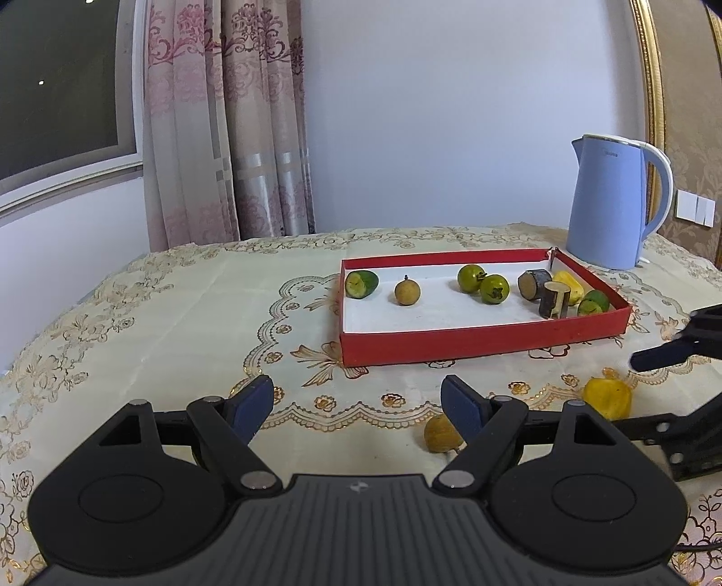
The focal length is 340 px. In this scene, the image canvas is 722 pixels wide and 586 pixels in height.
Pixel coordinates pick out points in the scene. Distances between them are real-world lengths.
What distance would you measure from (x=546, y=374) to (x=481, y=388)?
6.6 centimetres

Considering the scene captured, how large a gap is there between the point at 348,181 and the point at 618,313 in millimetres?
1184

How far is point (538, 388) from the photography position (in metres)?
0.247

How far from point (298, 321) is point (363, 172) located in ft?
3.417

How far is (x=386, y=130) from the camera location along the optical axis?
1.168 m

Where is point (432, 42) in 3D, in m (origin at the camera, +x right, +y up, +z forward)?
(0.268, 0.936, 0.943)

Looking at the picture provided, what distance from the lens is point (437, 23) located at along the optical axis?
0.898 meters

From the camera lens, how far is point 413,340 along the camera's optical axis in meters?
0.279

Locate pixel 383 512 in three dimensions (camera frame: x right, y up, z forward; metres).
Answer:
(0.004, -0.036, 0.050)

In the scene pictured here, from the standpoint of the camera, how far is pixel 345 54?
107.1 centimetres

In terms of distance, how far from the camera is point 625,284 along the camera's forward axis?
40.8cm

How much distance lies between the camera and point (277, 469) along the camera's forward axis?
19.9cm

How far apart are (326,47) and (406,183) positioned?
2.189ft

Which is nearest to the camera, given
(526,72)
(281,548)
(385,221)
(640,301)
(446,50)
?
(281,548)

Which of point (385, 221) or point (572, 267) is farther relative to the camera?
point (385, 221)

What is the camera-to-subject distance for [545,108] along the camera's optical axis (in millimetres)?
885

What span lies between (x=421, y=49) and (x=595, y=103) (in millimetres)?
646

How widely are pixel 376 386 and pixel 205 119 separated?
2.807ft

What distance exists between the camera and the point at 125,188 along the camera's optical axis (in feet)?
2.547

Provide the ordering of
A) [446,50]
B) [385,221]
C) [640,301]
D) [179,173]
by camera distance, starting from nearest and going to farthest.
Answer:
[640,301]
[179,173]
[446,50]
[385,221]

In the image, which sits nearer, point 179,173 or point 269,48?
point 179,173

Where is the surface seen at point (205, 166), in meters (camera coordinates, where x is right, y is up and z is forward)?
(-0.417, 0.362, 0.800)
